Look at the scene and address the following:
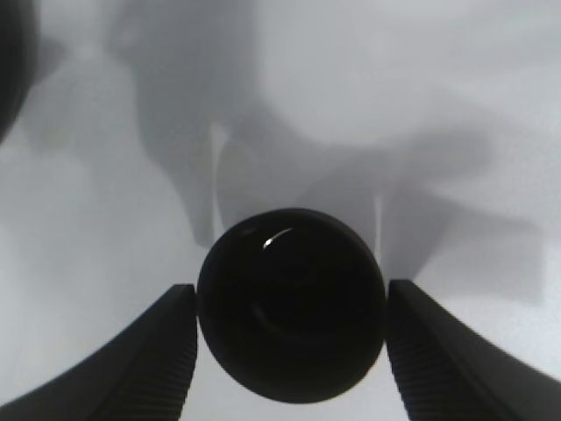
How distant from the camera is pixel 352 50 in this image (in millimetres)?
142

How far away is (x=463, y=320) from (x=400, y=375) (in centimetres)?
4.2

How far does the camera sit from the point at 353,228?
14.6cm

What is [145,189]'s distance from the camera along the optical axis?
0.16m

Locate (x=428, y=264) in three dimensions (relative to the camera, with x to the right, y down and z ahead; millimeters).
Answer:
(47, 22, 141)

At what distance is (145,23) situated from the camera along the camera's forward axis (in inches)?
6.14

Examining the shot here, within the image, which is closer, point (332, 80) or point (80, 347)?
point (332, 80)

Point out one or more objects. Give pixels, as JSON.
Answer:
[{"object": "teacup", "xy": [291, 281]}]

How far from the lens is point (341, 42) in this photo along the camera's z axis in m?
0.14

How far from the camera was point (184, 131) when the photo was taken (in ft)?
0.51

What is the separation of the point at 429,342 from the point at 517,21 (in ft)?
0.32

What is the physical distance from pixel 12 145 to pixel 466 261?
0.557 feet

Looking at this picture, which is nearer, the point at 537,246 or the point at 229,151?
the point at 537,246

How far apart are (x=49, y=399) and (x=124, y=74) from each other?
12.0 cm

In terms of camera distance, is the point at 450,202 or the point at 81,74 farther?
the point at 81,74

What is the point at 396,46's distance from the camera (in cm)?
13.9

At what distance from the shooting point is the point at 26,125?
169 mm

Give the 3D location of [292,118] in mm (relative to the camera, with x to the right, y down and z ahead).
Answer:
(4, -26, 148)
